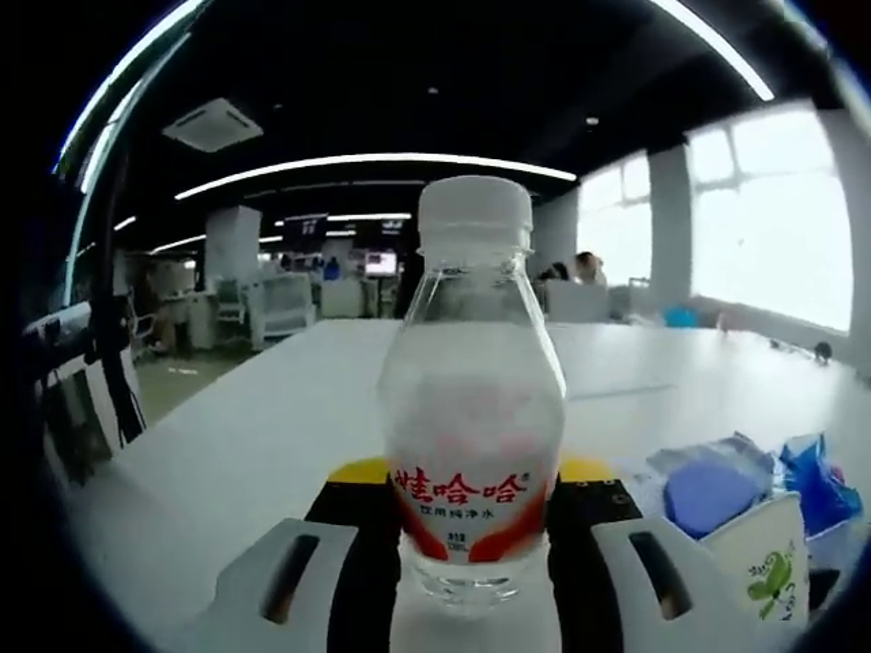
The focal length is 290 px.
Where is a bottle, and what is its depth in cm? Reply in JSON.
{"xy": [472, 384], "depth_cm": 6.6}
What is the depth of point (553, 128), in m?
2.788
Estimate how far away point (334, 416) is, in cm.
28.6
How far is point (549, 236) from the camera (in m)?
5.163
